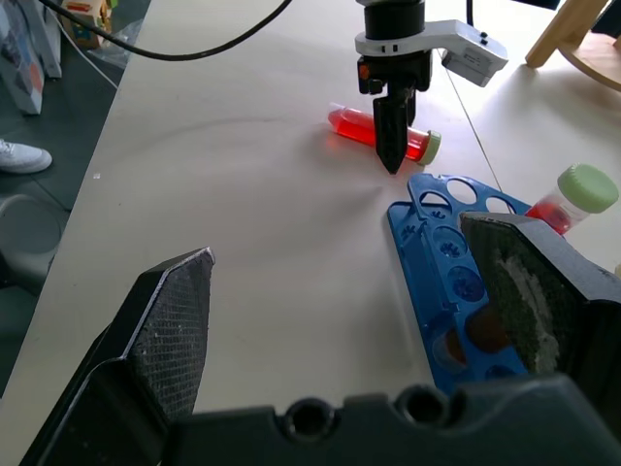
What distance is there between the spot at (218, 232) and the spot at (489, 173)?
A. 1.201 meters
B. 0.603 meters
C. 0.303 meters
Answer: C. 0.303 meters
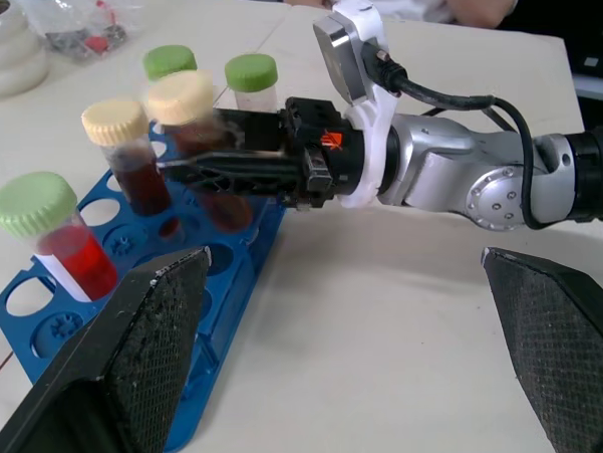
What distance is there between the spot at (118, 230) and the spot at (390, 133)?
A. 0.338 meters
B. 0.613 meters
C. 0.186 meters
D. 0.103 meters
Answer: C. 0.186 meters
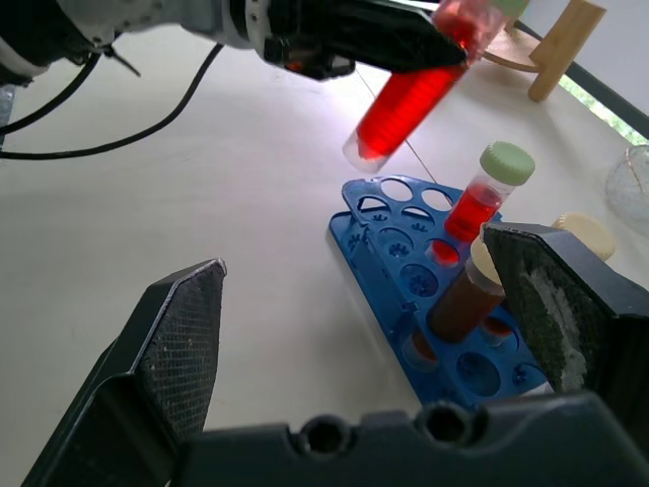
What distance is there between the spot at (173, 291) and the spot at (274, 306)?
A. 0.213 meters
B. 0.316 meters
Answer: A. 0.213 meters
